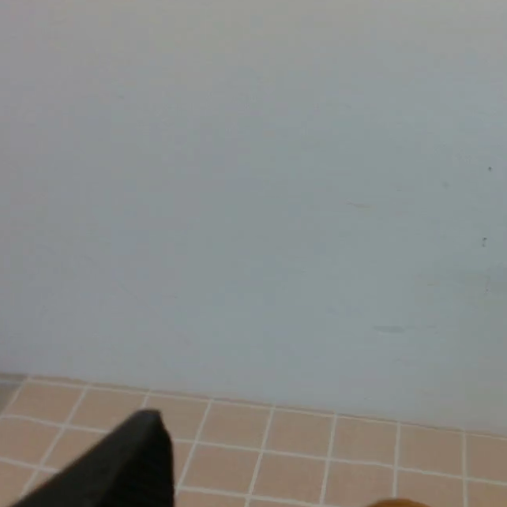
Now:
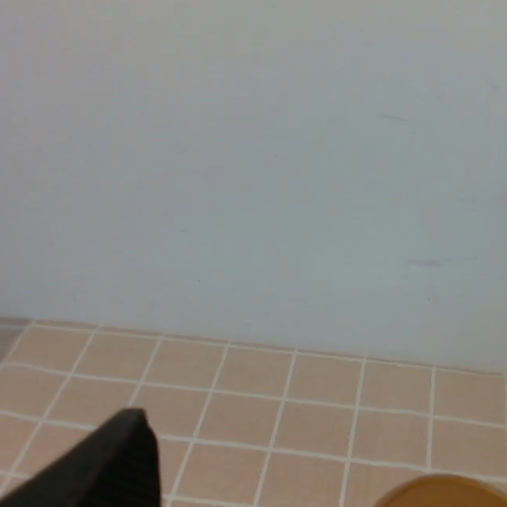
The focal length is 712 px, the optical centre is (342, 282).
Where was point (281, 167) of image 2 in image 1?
[267, 242]
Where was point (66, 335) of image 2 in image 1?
[60, 389]
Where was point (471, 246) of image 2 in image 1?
[432, 314]
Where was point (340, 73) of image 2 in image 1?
[321, 166]
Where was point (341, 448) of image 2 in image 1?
[314, 495]
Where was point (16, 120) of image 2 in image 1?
[33, 196]
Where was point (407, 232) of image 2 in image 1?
[376, 301]
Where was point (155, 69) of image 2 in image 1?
[161, 157]
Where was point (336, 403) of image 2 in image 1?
[310, 455]
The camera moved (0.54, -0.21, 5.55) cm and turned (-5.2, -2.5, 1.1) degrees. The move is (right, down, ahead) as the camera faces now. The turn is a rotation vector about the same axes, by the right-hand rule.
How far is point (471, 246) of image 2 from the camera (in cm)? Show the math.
In image 1: (432, 314)
Lens distortion: small
Without the rotation = (432, 314) rotated by (5.2, 2.5, -1.1) degrees = (464, 247)
Shift in x = 464 - 471 = -7 px, too small to triangulate
Depth ≈ 42.5 cm
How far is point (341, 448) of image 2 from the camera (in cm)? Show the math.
In image 1: (314, 495)
Lens distortion: small
Without the rotation = (314, 495) rotated by (5.2, 2.5, -1.1) degrees = (349, 426)
Shift in y = 426 - 448 = -22 px
Pixels from centre = 426 - 282 = 144 px
Depth = (focal length * move down - pixels from centre * move ahead) / shift = (712 * (-0.21) - 144 * 5.55) / (-22) = (-149.52 - 799.2) / (-22) = -948.72 / (-22) = 43.1 cm
